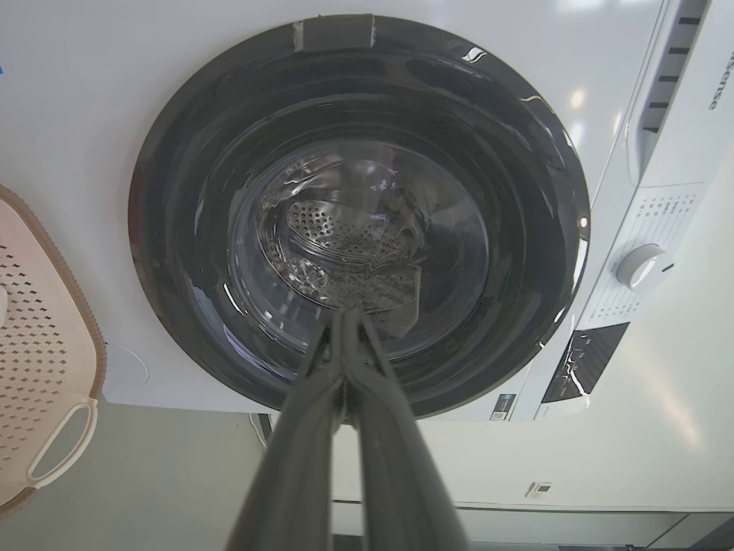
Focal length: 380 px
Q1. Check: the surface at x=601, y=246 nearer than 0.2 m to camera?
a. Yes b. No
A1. b. No

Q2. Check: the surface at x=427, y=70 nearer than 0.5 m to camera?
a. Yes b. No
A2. a. Yes

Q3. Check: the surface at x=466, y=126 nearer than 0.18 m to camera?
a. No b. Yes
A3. a. No

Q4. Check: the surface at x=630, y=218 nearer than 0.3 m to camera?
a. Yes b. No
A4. b. No

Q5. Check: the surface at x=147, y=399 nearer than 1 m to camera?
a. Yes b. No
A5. a. Yes

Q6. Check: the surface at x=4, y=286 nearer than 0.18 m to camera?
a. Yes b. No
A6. b. No

